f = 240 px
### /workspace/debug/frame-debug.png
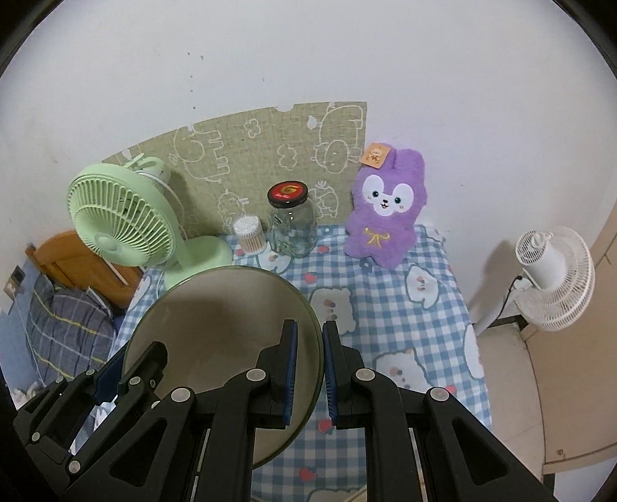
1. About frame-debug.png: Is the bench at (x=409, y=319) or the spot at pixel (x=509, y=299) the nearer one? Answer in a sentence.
Between the bench at (x=409, y=319) and the spot at pixel (x=509, y=299), the one more in the foreground is the bench at (x=409, y=319).
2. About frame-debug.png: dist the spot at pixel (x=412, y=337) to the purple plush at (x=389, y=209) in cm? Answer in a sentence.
The straight-line distance between the spot at pixel (x=412, y=337) and the purple plush at (x=389, y=209) is 21.5 centimetres.
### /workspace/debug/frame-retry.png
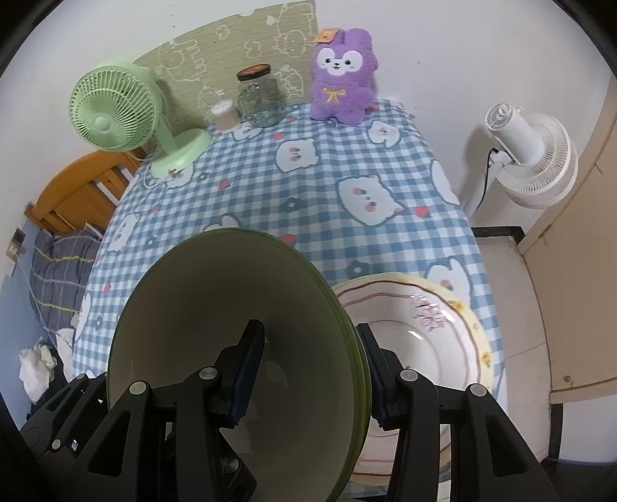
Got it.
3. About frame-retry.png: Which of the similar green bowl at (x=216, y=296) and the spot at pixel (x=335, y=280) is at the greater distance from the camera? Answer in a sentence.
Given the similar green bowl at (x=216, y=296) and the spot at pixel (x=335, y=280), the farther one from the lens is the spot at pixel (x=335, y=280).
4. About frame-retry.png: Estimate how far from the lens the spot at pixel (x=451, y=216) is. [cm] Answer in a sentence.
The photo places the spot at pixel (x=451, y=216) at a depth of 30.2 centimetres.
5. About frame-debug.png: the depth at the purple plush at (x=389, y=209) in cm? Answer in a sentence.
From the look of it, the purple plush at (x=389, y=209) is 39.1 centimetres from the camera.
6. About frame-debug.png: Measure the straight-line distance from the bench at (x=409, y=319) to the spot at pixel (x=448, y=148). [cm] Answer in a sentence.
A string stretched from the bench at (x=409, y=319) to the spot at pixel (x=448, y=148) would measure 34.0 centimetres.
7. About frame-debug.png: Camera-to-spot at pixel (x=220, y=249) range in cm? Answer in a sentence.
The camera depth at the spot at pixel (x=220, y=249) is 50.7 centimetres.
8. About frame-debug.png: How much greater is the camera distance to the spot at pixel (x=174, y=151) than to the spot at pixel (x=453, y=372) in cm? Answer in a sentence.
From the viewpoint, the spot at pixel (x=174, y=151) is farther than the spot at pixel (x=453, y=372) by approximately 11.7 centimetres.
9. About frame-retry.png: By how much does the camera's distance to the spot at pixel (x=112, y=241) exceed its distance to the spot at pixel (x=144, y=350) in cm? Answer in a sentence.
How much farther the spot at pixel (x=112, y=241) is than the spot at pixel (x=144, y=350) from the camera: 28.9 centimetres.
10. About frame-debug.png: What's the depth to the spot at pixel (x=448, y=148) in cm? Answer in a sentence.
Measured from the camera, the spot at pixel (x=448, y=148) is 39.2 centimetres away.
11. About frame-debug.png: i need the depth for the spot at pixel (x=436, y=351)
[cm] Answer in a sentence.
The spot at pixel (x=436, y=351) has a depth from the camera of 32.4 centimetres.
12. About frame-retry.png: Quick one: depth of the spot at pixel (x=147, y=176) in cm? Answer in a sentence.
The photo places the spot at pixel (x=147, y=176) at a depth of 48.8 centimetres.
